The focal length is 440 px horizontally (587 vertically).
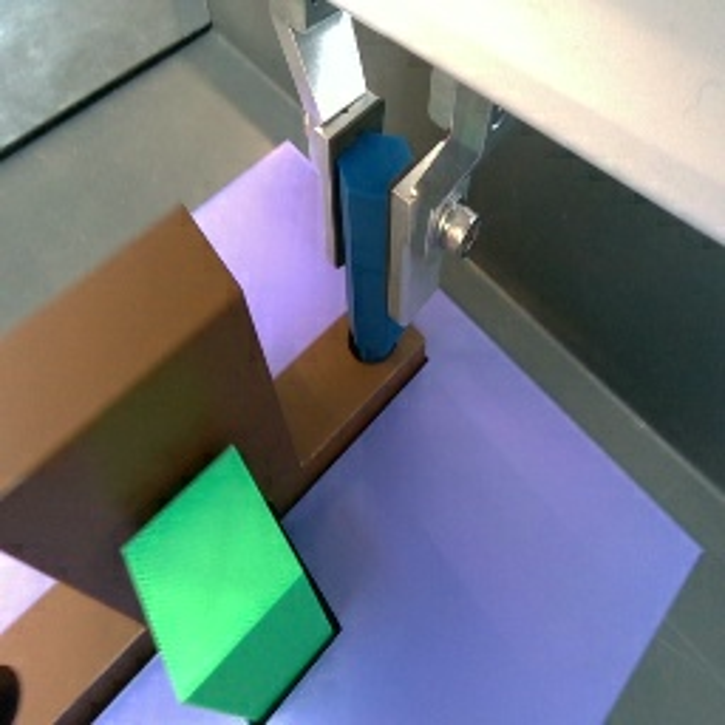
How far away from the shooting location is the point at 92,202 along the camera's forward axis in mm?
323

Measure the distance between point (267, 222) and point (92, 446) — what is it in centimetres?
14.7

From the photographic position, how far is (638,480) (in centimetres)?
20.4

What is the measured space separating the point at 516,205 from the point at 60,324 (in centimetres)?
21.3

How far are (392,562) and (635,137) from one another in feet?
0.378

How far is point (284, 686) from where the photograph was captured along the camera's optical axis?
133 millimetres

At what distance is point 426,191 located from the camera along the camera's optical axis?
11.0 centimetres

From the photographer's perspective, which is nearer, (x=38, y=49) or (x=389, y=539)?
(x=389, y=539)

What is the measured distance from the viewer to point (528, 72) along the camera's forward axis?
6.7 cm

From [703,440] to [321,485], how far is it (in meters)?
0.174

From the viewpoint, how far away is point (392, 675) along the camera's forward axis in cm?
13.2

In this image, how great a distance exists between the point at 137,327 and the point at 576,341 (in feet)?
0.699

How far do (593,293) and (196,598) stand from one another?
0.673 feet

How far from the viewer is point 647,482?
0.204 m

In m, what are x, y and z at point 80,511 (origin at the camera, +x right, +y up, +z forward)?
(-0.058, -0.024, 0.092)

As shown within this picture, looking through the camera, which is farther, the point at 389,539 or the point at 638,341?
the point at 638,341

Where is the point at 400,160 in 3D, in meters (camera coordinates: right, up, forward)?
(0.013, 0.043, 0.125)

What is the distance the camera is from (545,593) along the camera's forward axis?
138 mm

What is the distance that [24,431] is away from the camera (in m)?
0.084

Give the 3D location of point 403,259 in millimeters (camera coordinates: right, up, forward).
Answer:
(13, 21, 120)

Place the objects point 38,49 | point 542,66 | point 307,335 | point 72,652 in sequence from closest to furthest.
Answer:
point 542,66 → point 72,652 → point 307,335 → point 38,49

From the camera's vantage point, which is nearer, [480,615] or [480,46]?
[480,46]

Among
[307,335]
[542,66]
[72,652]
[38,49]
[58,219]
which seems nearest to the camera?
[542,66]
